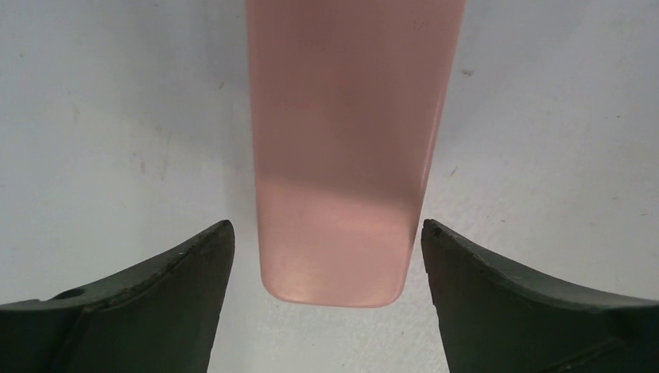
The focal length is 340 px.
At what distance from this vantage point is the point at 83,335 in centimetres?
5.9

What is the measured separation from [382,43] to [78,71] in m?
0.13

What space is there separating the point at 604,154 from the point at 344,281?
133mm

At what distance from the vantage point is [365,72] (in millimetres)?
121

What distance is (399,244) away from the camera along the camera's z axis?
0.15 metres

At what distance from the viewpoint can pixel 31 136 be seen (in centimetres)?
16.5

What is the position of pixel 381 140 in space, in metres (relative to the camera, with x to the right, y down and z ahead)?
(0.020, -0.018, 0.131)

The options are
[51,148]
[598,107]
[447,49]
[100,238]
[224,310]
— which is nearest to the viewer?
[447,49]

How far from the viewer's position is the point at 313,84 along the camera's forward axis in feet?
0.40

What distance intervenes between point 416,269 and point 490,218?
0.161ft

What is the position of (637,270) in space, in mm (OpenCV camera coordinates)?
(169, 46, 185)

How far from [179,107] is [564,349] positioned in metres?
0.16

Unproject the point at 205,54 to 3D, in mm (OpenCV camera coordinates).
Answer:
(-52, -56, 143)

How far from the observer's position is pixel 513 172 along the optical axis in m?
0.16

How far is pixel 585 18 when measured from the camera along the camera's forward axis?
130mm

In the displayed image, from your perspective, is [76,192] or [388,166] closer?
[388,166]

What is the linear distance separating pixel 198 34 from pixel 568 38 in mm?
149

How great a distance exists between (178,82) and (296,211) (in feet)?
0.25

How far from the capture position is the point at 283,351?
234 mm

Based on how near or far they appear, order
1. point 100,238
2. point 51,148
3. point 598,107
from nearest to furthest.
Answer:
point 598,107 → point 51,148 → point 100,238

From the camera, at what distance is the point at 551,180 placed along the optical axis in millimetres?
162

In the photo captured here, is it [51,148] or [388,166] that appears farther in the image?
[51,148]

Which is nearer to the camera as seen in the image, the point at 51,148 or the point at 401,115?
the point at 401,115
